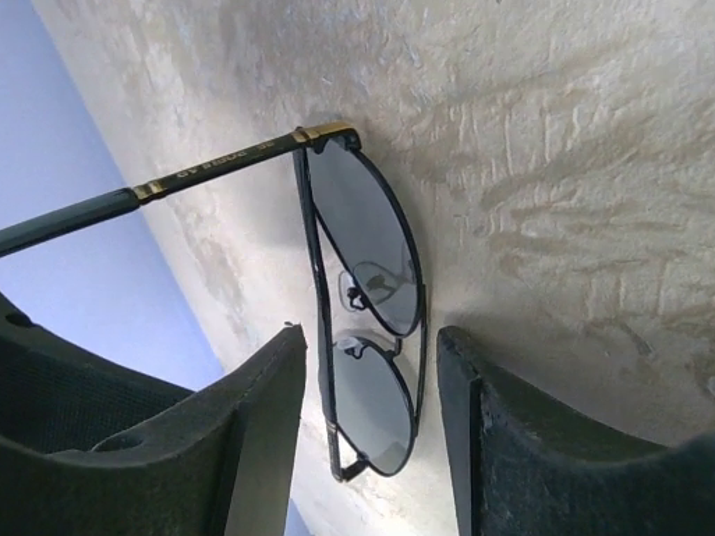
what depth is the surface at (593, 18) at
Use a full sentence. The surface at (593, 18) appears at a camera distance of 0.078 metres.
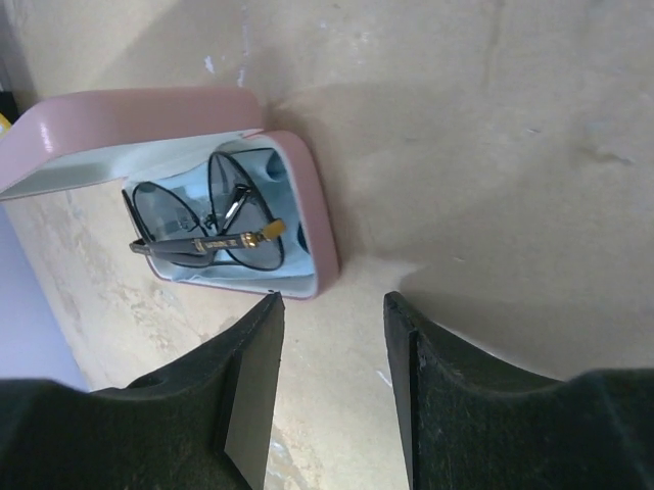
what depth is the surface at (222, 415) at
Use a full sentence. The surface at (222, 415) appears at a camera distance of 0.072 metres.
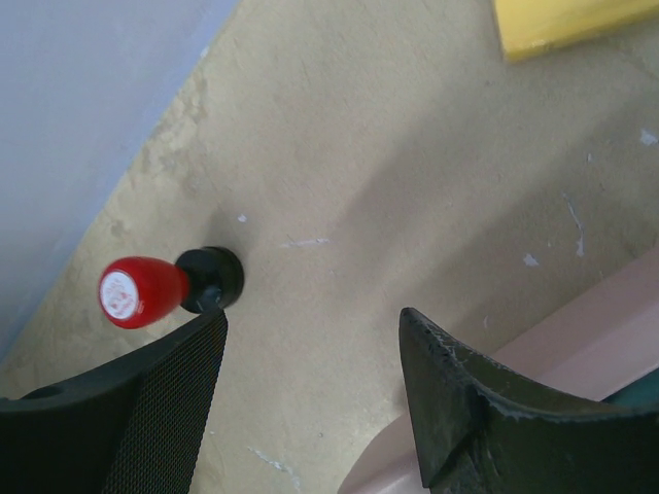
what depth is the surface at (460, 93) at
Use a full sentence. The surface at (460, 93) appears at a camera distance of 0.201 metres.
